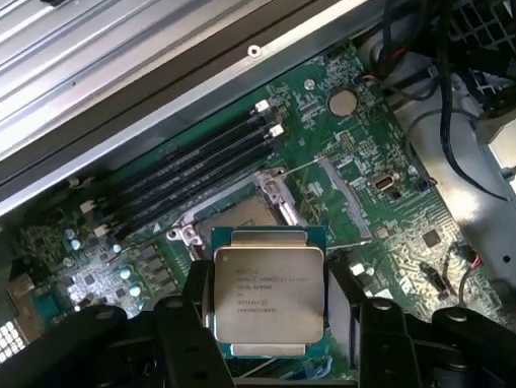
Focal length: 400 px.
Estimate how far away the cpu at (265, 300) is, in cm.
13.5
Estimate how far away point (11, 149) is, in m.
0.337
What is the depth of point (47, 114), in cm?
33.5
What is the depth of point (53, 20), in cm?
33.2
